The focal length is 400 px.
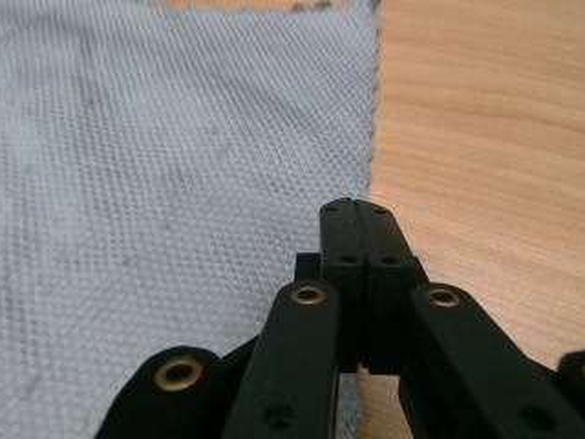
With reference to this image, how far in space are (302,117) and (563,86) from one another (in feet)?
0.384

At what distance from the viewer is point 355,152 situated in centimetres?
14.9

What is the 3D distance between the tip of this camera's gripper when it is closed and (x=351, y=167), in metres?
0.043

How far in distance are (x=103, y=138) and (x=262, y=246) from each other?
0.080 meters

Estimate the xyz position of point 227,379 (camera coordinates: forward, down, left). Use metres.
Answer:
(0.062, 0.025, 0.010)

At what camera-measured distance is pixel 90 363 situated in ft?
0.387

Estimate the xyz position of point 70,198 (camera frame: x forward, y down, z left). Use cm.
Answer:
(14.5, -0.7, 7.8)

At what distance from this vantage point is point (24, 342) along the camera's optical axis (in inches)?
4.79

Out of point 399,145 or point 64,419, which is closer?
point 64,419

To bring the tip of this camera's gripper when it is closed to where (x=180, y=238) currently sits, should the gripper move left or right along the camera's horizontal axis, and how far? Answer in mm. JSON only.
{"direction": "left", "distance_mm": 54}

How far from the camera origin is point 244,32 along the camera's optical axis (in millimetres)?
191

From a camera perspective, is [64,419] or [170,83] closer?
[64,419]

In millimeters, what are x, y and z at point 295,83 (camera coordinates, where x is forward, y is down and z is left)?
(171, -59, -2)

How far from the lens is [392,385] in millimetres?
110

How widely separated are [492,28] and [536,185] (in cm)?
9.6

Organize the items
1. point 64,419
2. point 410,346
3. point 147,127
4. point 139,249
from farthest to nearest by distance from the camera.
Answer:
point 147,127 → point 139,249 → point 64,419 → point 410,346

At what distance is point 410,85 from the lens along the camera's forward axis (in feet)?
0.554

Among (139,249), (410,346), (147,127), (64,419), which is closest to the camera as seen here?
(410,346)

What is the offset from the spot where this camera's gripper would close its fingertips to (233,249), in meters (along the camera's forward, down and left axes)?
(0.021, 0.003, 0.036)

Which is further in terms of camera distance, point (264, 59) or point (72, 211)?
point (264, 59)

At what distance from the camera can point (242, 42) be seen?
0.613 ft

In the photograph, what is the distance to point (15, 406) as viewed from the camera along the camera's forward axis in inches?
4.45

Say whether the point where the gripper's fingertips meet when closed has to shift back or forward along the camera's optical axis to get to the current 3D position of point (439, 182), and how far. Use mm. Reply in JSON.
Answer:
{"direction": "forward", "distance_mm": 32}

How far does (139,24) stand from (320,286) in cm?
18.2

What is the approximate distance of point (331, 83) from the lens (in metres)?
0.170

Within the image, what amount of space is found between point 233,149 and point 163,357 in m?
0.102
